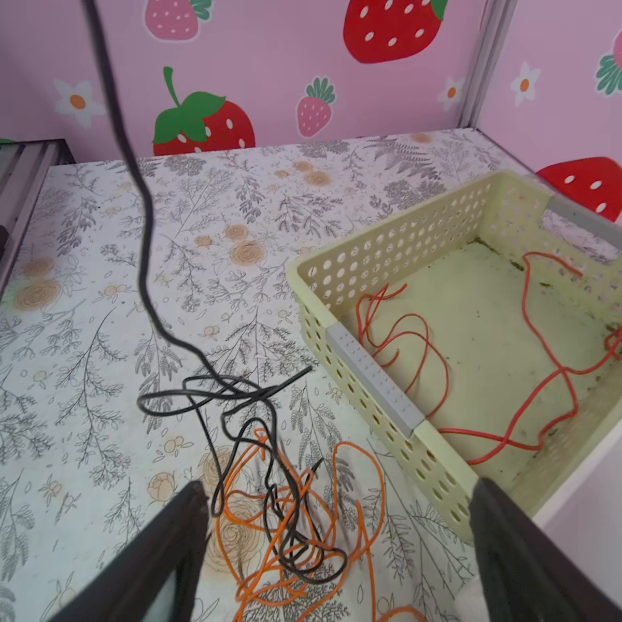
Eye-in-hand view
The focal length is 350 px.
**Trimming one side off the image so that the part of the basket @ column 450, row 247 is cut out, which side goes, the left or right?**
right

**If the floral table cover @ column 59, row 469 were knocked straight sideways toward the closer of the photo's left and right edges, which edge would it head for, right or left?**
left

